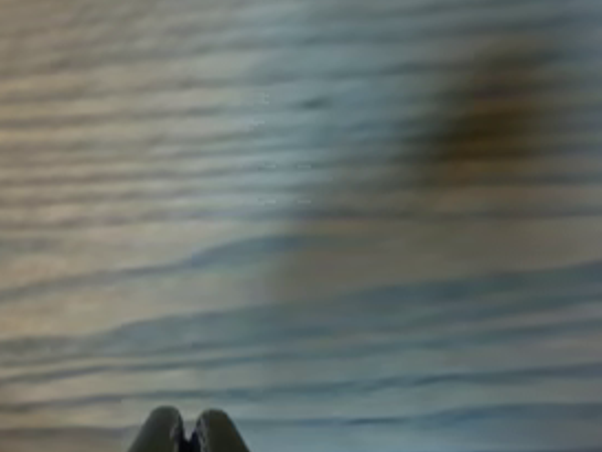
Estimate, in the real 3D scene, the distance from the surface at x=84, y=181 to the surface at x=528, y=91. No need to be exact.
9 centimeters
Judging by depth only, is the surface at x=173, y=316 nearer to the viewer than the surface at x=528, y=91? Write 1 for yes and 0 for no.
0
So how far away from us is the surface at x=384, y=409 in this picture? No need to be exact.
14 centimeters
Along the viewing direction, how far away is the surface at x=84, y=181? No need to be exact.
15 centimeters
Depth estimate for the surface at x=413, y=270, please. No need to be exact.
14 centimeters
Range to the surface at x=159, y=18? No need to be exact.
13 centimeters
